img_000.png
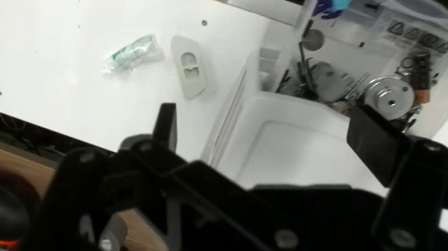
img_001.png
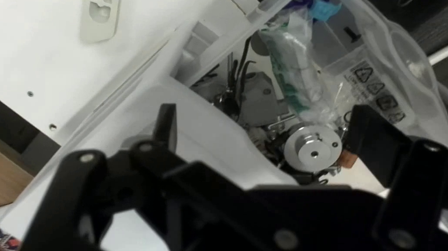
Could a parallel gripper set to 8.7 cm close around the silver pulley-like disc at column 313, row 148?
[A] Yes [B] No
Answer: A
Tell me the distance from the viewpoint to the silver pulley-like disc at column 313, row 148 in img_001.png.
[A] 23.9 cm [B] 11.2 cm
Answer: A
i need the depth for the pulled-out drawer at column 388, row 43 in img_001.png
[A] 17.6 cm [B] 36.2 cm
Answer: A
